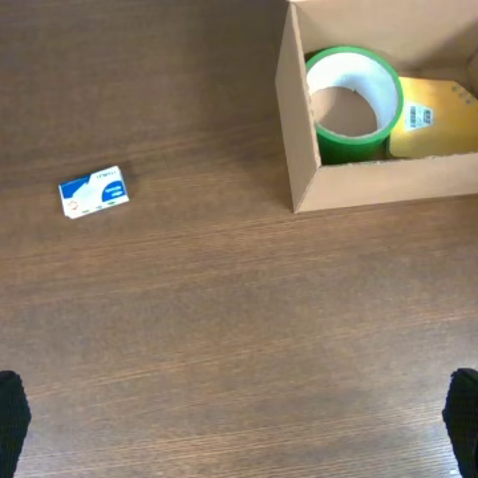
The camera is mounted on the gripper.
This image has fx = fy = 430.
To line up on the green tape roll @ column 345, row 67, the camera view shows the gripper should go up.
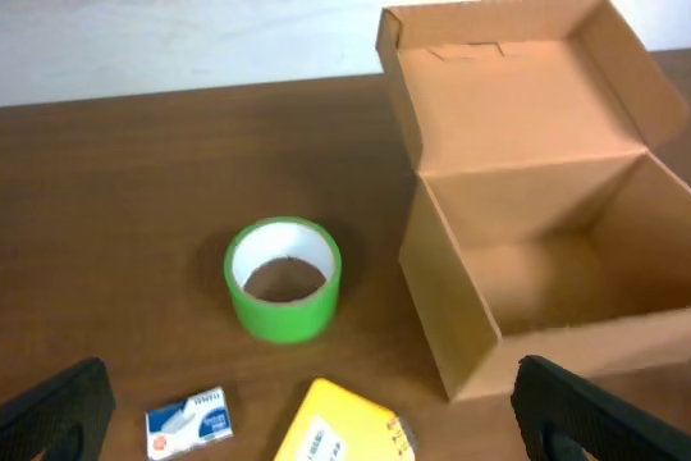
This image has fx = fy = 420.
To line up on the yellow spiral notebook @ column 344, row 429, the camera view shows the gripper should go down.
